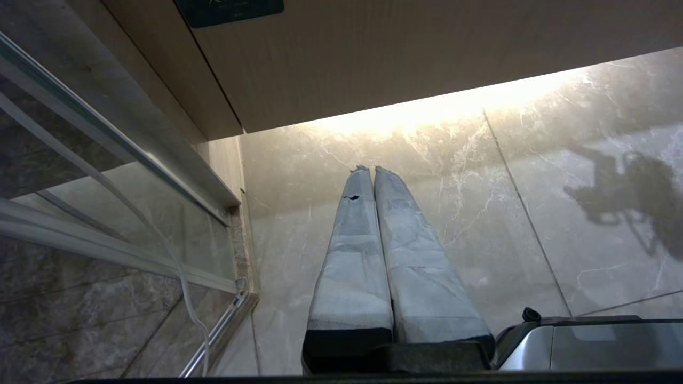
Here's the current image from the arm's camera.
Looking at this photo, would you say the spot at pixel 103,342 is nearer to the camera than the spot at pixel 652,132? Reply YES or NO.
YES
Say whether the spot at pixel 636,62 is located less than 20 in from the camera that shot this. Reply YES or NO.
NO
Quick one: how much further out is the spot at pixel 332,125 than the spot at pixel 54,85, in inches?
Just about 20.8 in.
